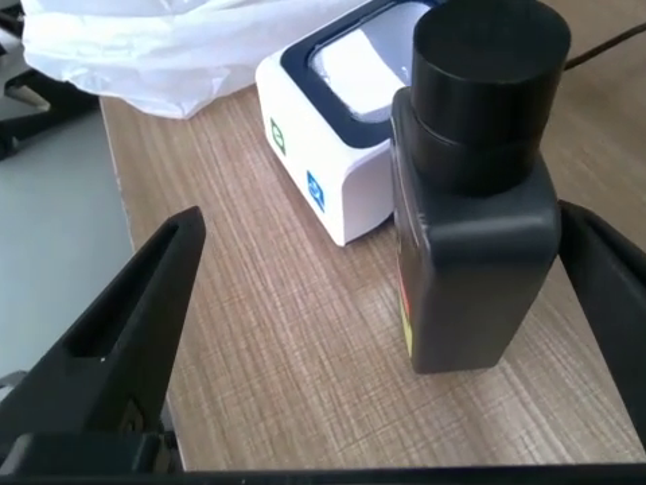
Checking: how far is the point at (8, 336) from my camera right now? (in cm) around 109.9 cm
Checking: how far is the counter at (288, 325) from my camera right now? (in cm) around 19.5 cm
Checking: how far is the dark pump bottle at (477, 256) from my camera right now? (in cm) around 10.1 cm
